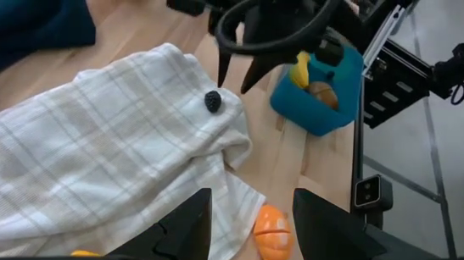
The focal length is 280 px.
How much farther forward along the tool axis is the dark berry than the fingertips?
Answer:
26.4 cm
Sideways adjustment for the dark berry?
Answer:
left 3.7 cm
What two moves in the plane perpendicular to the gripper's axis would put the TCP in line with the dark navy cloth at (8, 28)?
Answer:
left 25.8 cm, up 8.4 cm
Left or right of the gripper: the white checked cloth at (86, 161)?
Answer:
left
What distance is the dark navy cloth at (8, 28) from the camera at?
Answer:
30.0 cm
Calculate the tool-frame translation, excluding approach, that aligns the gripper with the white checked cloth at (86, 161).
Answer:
left 15.9 cm, down 4.6 cm
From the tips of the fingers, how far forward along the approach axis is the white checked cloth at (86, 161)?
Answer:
16.2 cm
